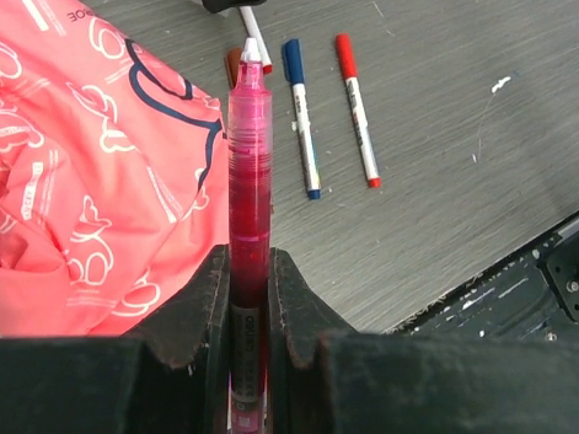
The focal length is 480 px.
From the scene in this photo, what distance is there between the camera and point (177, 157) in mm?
334

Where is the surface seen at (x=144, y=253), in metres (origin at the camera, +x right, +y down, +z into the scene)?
(-0.093, 0.024, 0.304)

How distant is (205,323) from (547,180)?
19.93 inches

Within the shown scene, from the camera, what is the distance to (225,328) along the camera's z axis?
11.2 cm

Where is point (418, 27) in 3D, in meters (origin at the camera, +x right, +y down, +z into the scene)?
(0.127, -0.187, 0.478)

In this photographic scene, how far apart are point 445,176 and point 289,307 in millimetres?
398

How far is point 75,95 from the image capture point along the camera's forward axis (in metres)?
0.30

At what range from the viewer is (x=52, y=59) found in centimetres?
31.7

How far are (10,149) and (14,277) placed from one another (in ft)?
0.24

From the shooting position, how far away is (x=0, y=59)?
0.28 metres

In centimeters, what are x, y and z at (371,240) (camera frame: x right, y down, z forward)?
(7.0, 2.0, 42.4)

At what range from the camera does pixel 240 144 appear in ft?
0.34

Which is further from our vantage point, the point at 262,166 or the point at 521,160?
the point at 521,160

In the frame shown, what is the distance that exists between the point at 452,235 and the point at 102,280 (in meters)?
0.31

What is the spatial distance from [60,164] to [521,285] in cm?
41.8

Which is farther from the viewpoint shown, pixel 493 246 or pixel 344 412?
pixel 493 246

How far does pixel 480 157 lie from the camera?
480 millimetres

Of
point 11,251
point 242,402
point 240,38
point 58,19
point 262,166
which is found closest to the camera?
point 262,166

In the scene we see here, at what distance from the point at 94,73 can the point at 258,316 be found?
0.925 feet

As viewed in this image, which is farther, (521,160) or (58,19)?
(521,160)

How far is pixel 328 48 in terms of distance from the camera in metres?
0.44

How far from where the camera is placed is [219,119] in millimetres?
360

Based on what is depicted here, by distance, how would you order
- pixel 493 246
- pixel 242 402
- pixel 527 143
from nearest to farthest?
pixel 242 402 < pixel 493 246 < pixel 527 143
